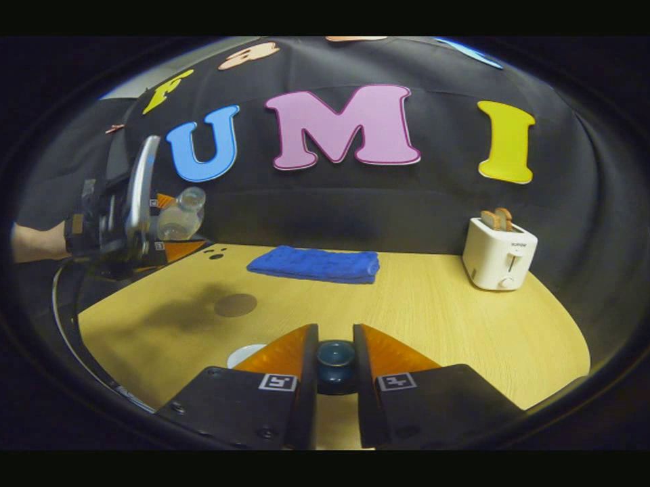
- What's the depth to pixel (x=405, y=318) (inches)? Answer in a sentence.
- The depth of pixel (x=405, y=318) is 14.3 inches.
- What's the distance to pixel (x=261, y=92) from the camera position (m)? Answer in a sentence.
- From where the picture was taken, pixel (x=261, y=92) is about 0.477 metres away.
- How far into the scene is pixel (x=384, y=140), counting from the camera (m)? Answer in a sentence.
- In camera coordinates, pixel (x=384, y=140) has a depth of 0.475 metres.
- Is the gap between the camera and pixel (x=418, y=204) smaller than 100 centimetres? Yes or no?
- yes
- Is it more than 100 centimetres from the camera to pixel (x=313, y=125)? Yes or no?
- no
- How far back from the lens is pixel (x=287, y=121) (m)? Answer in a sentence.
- Looking through the camera, pixel (x=287, y=121) is about 0.508 metres away.
